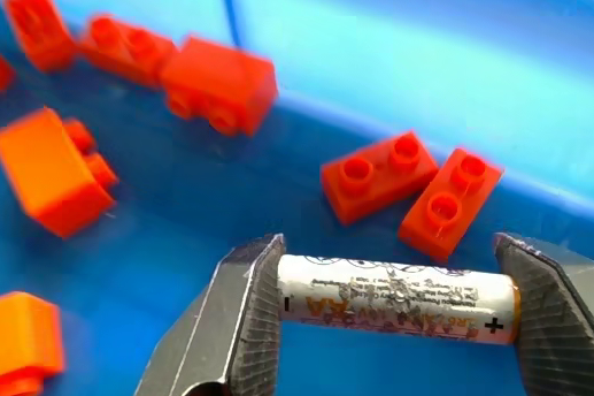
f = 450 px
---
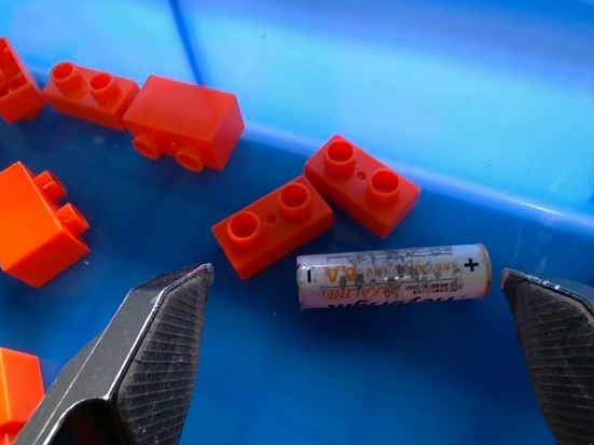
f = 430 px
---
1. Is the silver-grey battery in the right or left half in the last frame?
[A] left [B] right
B
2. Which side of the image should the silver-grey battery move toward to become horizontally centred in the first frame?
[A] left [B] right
A
